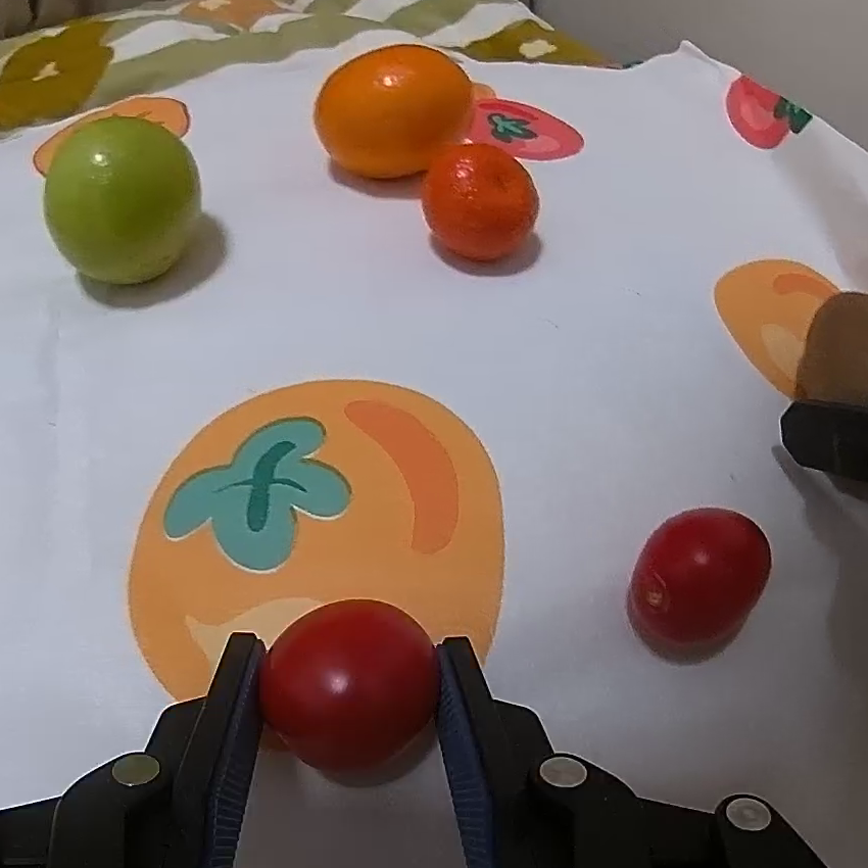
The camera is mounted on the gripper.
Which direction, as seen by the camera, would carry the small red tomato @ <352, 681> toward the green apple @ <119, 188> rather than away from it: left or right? left
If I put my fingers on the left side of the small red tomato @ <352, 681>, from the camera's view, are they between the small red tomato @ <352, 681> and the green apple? yes
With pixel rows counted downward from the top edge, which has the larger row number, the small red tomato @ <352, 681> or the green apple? the small red tomato
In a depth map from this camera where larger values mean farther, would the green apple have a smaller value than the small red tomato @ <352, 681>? no
